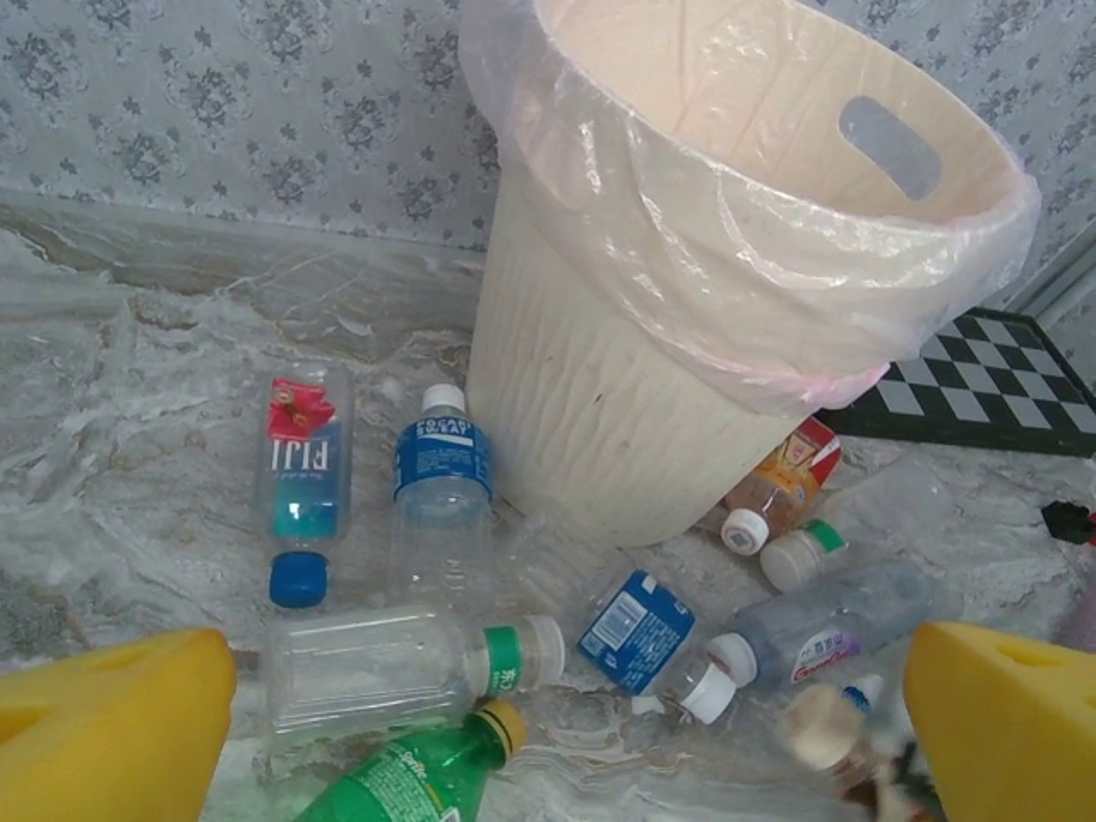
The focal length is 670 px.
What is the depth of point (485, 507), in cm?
41.8
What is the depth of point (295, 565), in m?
0.372
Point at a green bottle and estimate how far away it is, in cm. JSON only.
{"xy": [428, 778], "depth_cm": 31.2}
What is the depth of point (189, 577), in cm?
39.1
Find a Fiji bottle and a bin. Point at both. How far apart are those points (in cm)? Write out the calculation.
Fiji bottle: pixel (305, 435), depth ≈ 41.5 cm
Bin: pixel (747, 209), depth ≈ 24.8 cm
Gap in the image plane ≈ 24.3 cm
Depth gap = 41.5 - 24.8 = 16.7 cm
Straight-line distance = √(gap in the image plane² + depth gap²) = √(24.3² + 16.7²) = 29.5 cm
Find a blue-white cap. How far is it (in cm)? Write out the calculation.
Pixel: (298, 572)
Opposite edges: (269, 579), (326, 579)
Span in the image = 326 - 269 = 57 px
Actual span ≈ 3.0 cm
Depth = focal length · actual span / span in the image = 670 · 3.0 / 57 = 35.3 cm
